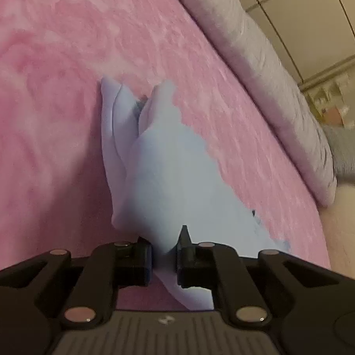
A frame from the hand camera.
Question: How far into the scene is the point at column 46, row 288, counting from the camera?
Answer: 6.9 cm

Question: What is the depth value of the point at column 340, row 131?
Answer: 145.1 cm

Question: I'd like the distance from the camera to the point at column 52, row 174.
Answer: 17.5 cm

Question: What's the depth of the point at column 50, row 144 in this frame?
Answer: 18.2 cm

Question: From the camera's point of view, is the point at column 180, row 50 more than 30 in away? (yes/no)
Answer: no

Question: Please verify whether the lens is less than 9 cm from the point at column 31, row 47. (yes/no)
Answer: no

